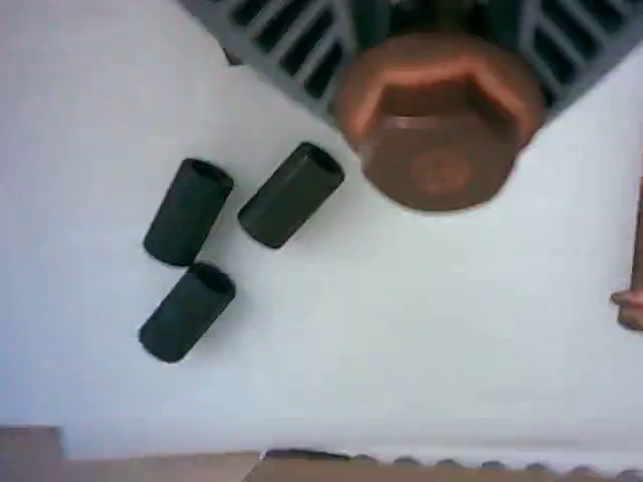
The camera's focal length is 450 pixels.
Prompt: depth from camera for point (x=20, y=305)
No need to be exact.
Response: Estimated at 26cm.

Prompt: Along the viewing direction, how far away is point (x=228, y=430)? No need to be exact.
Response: Maybe 27cm.

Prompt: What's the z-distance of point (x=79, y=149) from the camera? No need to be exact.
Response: Maybe 26cm.

